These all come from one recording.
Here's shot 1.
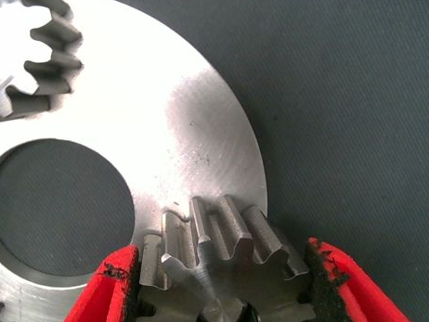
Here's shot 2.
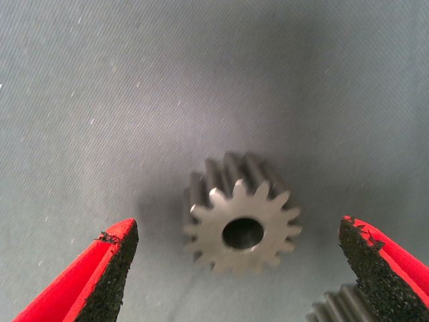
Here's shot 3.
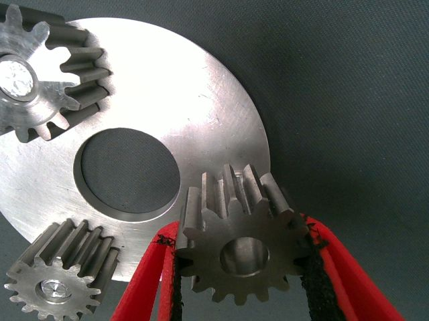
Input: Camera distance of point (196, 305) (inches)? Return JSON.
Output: {"answer_in": 6.6}
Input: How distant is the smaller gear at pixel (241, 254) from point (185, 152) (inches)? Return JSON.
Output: {"answer_in": 2.2}
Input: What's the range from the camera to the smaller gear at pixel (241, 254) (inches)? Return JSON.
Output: {"answer_in": 3.3}
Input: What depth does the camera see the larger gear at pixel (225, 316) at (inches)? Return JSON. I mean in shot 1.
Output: {"answer_in": 3.6}
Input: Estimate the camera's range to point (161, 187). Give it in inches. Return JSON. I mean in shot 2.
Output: {"answer_in": 4.1}
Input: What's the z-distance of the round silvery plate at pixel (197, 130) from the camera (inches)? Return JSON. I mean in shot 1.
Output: {"answer_in": 4.4}
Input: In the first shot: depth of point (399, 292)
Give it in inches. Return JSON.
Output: {"answer_in": 5.6}
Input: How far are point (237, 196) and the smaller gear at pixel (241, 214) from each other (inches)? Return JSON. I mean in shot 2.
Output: {"answer_in": 0.3}
